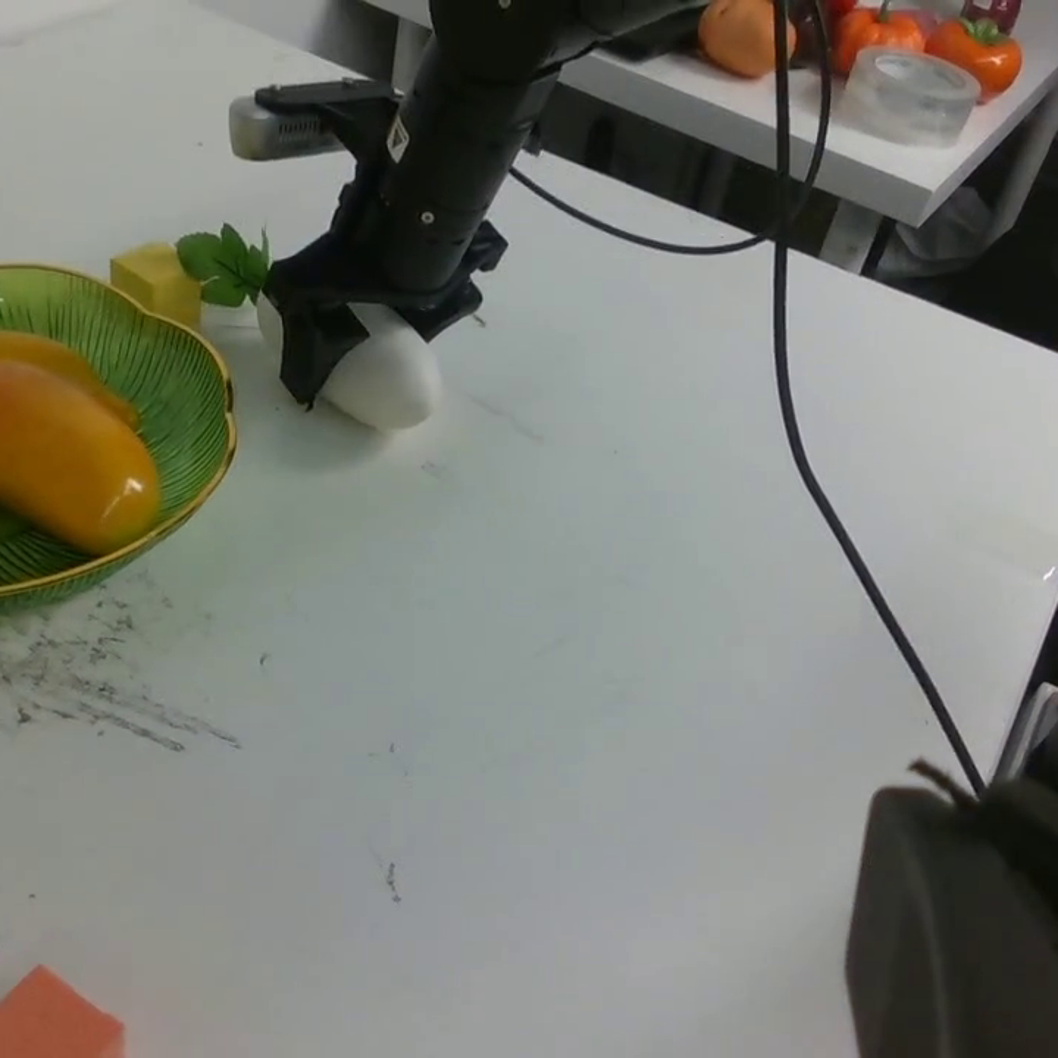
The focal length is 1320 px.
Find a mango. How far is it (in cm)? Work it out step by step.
Position in the image: (49, 453)
Endpoints: (20, 515), (91, 395)
Apparent size = sqrt((91 - 20)^2 + (515 - 395)^2) = 139 px
Physical size: about 6.0 cm
Distance = focal length * physical size / apparent size = 1320 * 6.0 / 139 = 57.0 cm
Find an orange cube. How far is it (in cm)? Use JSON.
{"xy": [43, 997], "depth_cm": 39.9}
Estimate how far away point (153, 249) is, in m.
0.71
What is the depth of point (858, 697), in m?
0.61
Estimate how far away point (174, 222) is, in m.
0.84
